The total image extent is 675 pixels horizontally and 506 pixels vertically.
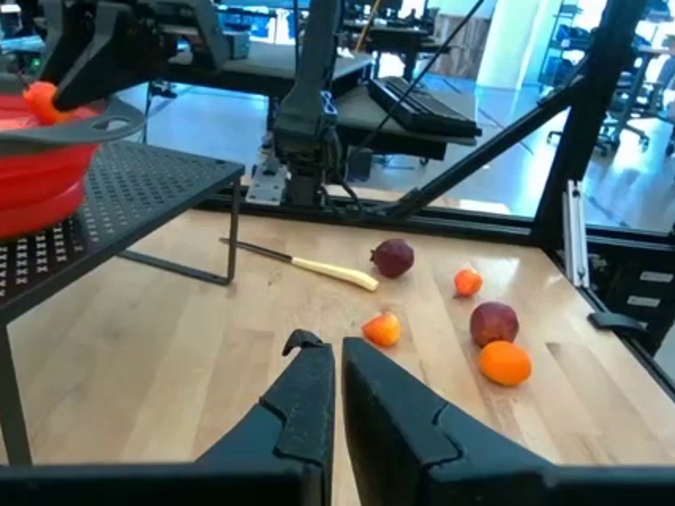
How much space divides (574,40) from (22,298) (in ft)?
18.41

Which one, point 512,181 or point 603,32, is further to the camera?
point 512,181

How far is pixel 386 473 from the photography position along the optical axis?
0.242 feet

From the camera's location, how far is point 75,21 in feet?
1.14

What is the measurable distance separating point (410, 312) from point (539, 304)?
17.0cm

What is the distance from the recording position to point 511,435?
1.371 feet

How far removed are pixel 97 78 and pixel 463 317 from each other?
427 mm

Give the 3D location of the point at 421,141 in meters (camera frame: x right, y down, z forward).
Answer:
(0.170, -0.231, 1.092)

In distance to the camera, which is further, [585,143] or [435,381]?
[585,143]

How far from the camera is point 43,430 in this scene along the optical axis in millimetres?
342

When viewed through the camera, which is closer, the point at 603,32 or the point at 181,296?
the point at 181,296

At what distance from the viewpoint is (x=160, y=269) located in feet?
1.87

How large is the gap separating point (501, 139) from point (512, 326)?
1.013ft

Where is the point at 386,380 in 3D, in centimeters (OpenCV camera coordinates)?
(0.8, 2.1, 8.3)

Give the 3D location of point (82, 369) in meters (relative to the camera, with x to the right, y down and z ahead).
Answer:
(-0.213, 0.097, 0.405)

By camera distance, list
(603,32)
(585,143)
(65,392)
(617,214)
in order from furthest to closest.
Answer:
1. (617,214)
2. (585,143)
3. (603,32)
4. (65,392)

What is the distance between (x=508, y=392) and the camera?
0.47m

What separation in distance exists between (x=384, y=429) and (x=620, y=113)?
5.39 meters

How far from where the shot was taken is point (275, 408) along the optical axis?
0.07 metres

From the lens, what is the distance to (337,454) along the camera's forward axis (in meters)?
0.37

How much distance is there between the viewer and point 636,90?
4528 millimetres

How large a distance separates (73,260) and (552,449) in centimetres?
37.8

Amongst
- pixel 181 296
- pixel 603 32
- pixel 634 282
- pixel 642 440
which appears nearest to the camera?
pixel 642 440
